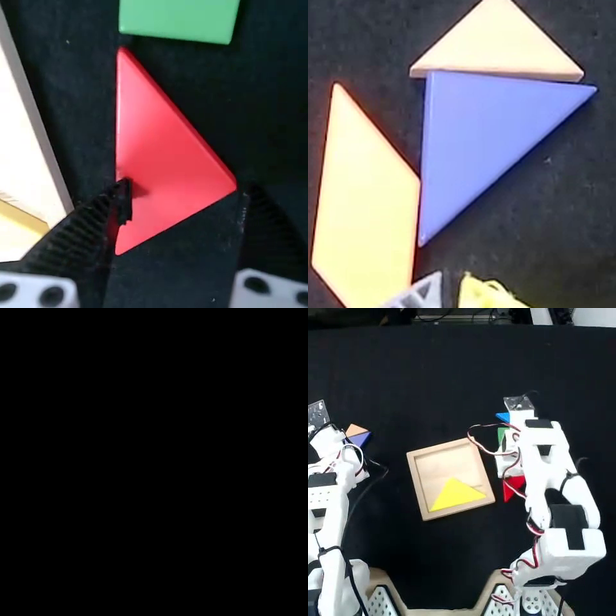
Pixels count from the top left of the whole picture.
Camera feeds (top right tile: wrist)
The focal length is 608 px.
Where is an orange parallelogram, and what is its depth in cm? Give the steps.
Pixel: (367, 207)
Endpoints: (319, 198), (417, 207)
Apparent span = sqrt((417 - 319)^2 + (207 - 198)^2) = 98 px
Actual span: about 2.6 cm
Depth = focal length * actual span / apparent span = 608 * 2.6 / 98 = 16.1 cm
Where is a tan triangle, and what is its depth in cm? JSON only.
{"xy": [498, 41], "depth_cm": 16.9}
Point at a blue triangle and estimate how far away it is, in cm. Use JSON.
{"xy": [478, 138], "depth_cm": 16.4}
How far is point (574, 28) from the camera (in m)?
0.180
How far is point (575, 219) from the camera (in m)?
0.172
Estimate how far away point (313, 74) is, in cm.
16.7
